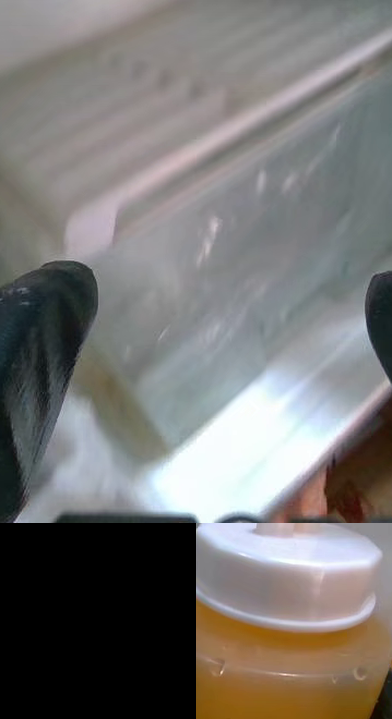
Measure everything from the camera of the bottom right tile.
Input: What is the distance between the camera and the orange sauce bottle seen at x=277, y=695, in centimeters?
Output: About 5.6 centimeters
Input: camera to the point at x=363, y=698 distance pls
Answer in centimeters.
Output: About 6.4 centimeters
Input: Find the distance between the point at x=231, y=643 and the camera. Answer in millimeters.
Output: About 57 millimeters
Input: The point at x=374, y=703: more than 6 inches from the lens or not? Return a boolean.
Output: False
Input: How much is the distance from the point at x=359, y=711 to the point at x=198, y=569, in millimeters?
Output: About 40 millimeters
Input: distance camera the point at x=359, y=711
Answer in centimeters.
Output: About 6.5 centimeters
